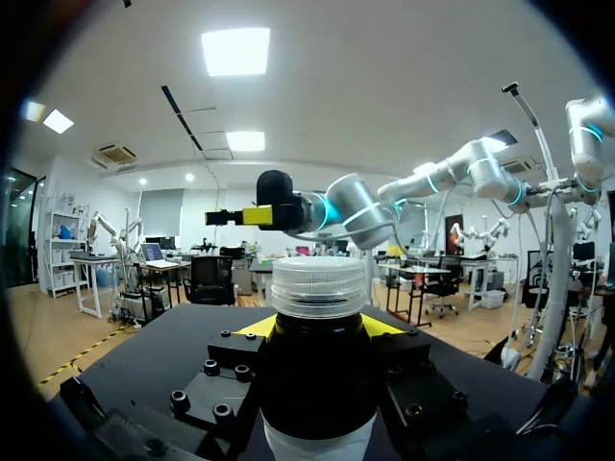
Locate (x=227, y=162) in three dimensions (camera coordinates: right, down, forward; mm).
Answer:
(-1386, -1193, 2909)

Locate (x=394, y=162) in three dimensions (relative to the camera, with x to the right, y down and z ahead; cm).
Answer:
(135.3, -124.8, 307.5)

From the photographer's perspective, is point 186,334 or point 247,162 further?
point 247,162

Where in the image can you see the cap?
(319,285)

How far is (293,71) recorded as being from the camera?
51.97 inches

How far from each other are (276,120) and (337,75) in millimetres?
949

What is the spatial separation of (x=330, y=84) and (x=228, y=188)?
323.7 cm

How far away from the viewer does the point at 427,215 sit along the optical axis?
473.3 cm

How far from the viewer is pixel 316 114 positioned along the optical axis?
1980 mm

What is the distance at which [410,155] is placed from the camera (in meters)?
2.749

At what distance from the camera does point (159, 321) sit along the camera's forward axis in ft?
1.371

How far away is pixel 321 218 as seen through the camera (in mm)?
474

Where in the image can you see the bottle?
[317,384]

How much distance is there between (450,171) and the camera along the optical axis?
50.8cm

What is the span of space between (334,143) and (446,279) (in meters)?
2.610

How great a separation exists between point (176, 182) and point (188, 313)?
4091 mm

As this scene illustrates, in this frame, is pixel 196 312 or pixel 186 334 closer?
pixel 186 334

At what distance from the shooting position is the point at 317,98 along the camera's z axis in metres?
1.702

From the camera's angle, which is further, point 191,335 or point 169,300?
point 169,300
